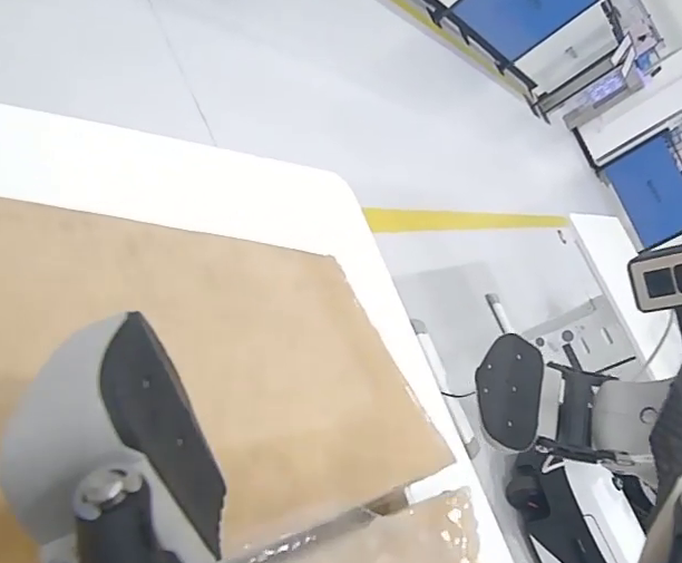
> What margin of depth does pixel (674, 173) have over pixel (442, 267), in centimetres? Return JSON.
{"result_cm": 441}
> Pixel (500, 84) is how far from the camera, in centimetres? Return JSON.
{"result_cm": 473}
> Tell me how far into the scene pixel (615, 117) sits, measured from the camera. (in centimetres) Return JSON.
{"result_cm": 685}
> Is pixel (565, 486) nearer to the camera than pixel (573, 167), or the other way round? Return JSON.
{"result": "pixel (565, 486)"}
> What is the true 3D distance from pixel (615, 117) to pixel (442, 267), in centimetres? Return JSON.
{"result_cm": 598}
> Camera-to-pixel (454, 182) range, in centimetres? Return JSON.
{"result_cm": 287}
